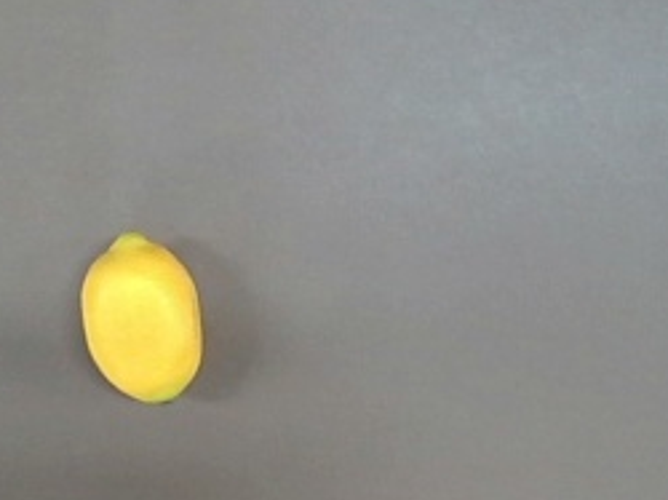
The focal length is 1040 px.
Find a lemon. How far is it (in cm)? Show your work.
Position in the image: (140, 295)
Edge pixels: (129, 233), (154, 402)
Size in pixels = √((154 - 129)² + (402 - 233)²) = 171 px
Real size ≈ 9.1 cm
Depth = focal length · real size / size in pixels = 1040 · 9.1 / 171 = 55.3 cm
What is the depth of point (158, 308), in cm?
53.7
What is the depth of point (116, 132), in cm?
57.5
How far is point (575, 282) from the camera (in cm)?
57.5
